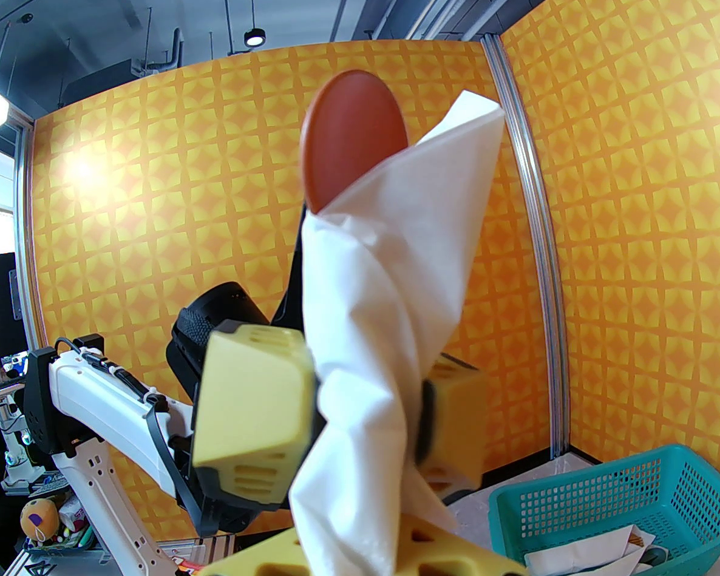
### Please verify whether the lens is less than 16 cm from the napkin seen at (387, 287). (yes/no)
yes

### Is the spot at pixel (407, 198) at a shallower depth than the teal basket seen at (617, 507)? (yes/no)
yes

### Could you estimate how far the reddish-brown spoon bowl seen at (353, 142) is from the camera in cm? Tell me briefly.
The camera is 9 cm from the reddish-brown spoon bowl seen at (353, 142).

### Distance, the teal basket seen at (617, 507) to the reddish-brown spoon bowl seen at (353, 142) in cm? Tell me briefly.
That's roughly 68 cm.

